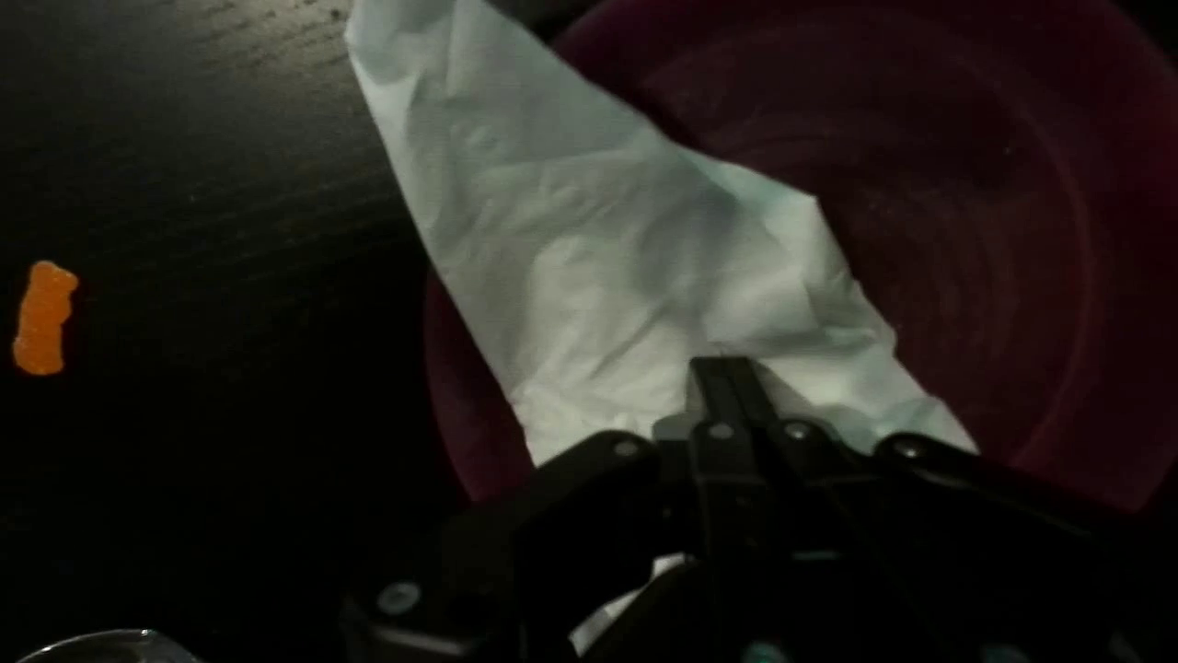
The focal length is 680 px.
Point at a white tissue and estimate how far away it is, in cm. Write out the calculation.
Pixel: (589, 239)
Edges: (478, 349), (751, 170)
Apparent size = √((751 - 478)² + (349 - 170)²) = 326 px
Physical size ≈ 8.0 cm
Depth = focal length · physical size / apparent size = 680 · 8.0 / 326 = 16.7 cm
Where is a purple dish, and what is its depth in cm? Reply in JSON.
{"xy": [947, 229], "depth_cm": 16.8}
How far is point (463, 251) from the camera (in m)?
0.17
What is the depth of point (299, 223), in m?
0.18
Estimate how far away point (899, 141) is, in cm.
16.3
